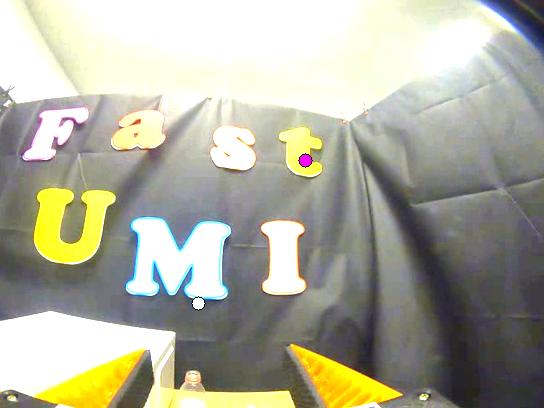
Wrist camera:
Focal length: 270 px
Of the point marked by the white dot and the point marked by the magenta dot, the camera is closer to the point marked by the white dot.
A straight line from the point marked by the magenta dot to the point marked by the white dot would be 0.796 meters long.
